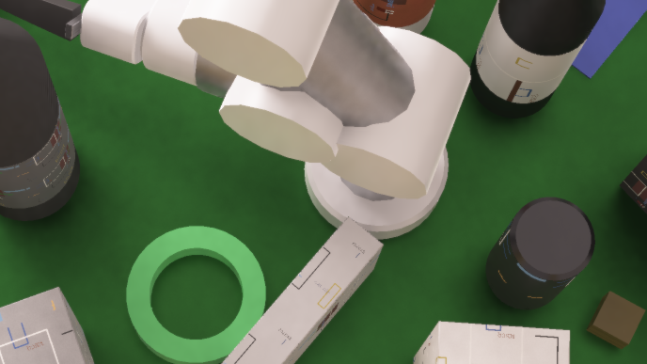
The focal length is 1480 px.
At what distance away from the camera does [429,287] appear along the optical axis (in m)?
1.234

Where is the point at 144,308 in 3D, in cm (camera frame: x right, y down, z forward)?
(-14.5, 10.2, 119.2)

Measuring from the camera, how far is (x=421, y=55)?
107.6 cm

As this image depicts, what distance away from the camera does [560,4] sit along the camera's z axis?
1.075 metres

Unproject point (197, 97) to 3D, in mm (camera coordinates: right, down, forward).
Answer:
(-108, -73, 1269)

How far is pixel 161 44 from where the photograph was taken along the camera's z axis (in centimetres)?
108.2

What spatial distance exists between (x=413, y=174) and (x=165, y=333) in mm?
262

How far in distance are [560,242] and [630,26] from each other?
27.5 cm

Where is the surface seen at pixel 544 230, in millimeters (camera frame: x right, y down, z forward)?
(168, 37, 1126)

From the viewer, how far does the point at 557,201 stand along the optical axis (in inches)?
44.62

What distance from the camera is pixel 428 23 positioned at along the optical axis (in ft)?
4.267

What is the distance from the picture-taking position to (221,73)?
1.072m

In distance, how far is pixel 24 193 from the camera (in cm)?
115.4

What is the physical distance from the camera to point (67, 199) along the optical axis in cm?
123.3

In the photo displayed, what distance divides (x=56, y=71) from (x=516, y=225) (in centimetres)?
42.3
